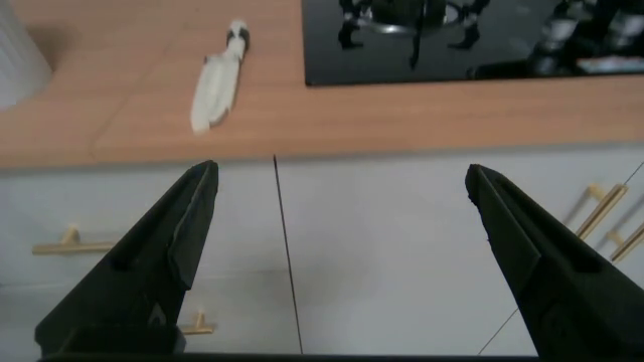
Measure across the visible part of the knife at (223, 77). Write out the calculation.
Actual size: about 3.7 cm
Opposite edges: (200, 72), (237, 81)
Size in pixels = sqrt((237 - 200)^2 + (81 - 72)^2) = 38 px
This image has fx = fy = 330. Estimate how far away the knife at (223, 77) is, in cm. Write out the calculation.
Depth = focal length * actual size / size in pixels = 330 * 3.7 / 38 = 32.1 cm
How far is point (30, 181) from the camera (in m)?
0.31
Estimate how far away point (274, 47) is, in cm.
40.9
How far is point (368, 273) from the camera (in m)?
0.47
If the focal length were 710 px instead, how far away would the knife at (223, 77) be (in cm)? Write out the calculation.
Depth = focal length * actual size / size in pixels = 710 * 3.7 / 38 = 69.1 cm
